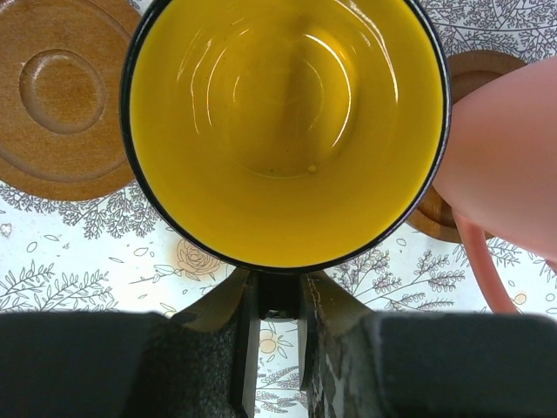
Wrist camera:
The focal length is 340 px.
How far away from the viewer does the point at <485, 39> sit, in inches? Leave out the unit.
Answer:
7.6
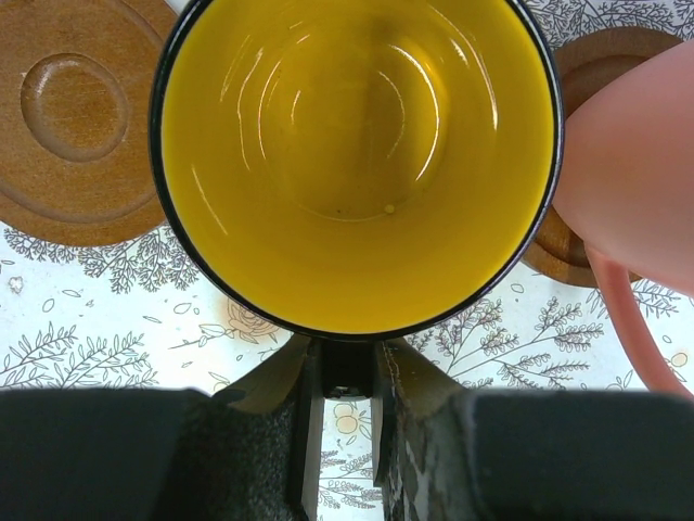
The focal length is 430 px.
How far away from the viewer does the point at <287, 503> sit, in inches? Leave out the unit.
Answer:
2.7
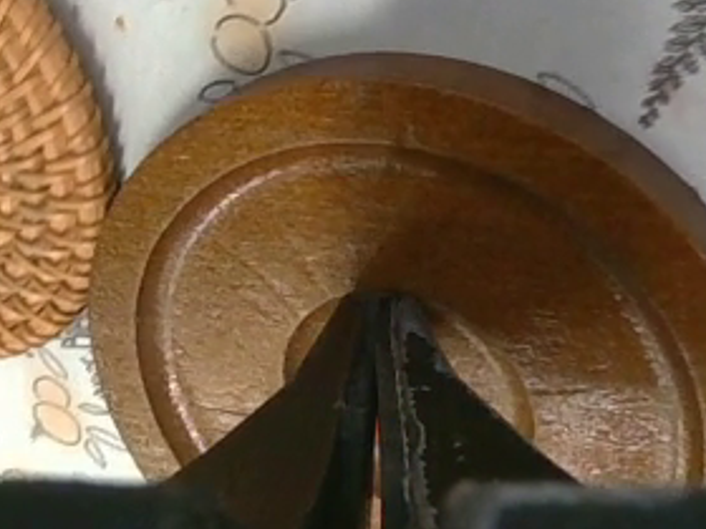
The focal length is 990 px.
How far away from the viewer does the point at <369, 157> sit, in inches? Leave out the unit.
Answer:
5.3
